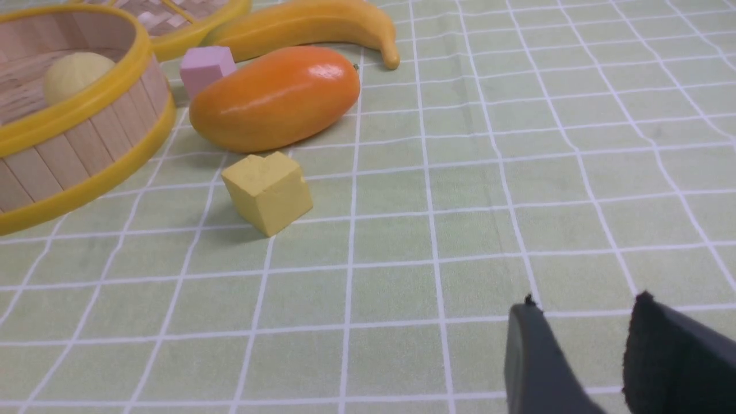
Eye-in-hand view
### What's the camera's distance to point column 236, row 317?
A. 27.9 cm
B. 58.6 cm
A

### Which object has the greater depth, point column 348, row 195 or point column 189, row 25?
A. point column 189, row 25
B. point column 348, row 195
A

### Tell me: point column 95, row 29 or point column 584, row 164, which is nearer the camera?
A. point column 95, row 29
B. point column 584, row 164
B

